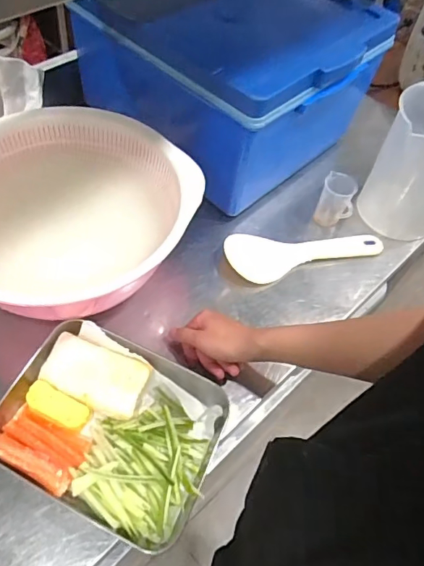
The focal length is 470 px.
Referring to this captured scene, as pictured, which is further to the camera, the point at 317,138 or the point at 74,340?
the point at 317,138

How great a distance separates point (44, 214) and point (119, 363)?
254 mm

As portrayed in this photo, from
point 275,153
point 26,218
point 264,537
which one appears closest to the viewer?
point 264,537

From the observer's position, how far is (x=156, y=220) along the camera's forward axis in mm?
692

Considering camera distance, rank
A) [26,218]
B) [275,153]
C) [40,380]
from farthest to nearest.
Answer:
[275,153] > [26,218] > [40,380]

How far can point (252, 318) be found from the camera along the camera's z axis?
71.6 centimetres

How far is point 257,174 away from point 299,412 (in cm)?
82.3

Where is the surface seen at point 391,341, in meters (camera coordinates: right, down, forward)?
(0.185, 0.057, 0.507)

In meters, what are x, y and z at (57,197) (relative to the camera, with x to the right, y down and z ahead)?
(-0.239, -0.136, 0.701)

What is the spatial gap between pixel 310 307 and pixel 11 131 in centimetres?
53.2

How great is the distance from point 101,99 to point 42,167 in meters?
0.30

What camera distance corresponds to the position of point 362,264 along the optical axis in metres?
0.80

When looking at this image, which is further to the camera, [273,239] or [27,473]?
[273,239]

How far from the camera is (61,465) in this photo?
0.54 m

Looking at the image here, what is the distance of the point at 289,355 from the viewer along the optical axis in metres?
0.59

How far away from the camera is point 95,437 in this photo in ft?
1.91

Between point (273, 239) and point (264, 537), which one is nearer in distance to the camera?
point (264, 537)

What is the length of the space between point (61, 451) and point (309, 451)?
0.34 m

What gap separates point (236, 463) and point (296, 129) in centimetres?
101.5

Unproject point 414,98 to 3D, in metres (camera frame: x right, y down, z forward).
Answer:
(0.319, -0.296, 0.739)

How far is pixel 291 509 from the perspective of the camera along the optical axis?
34.1 cm

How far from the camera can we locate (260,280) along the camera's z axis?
0.74 meters

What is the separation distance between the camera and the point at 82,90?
0.93m
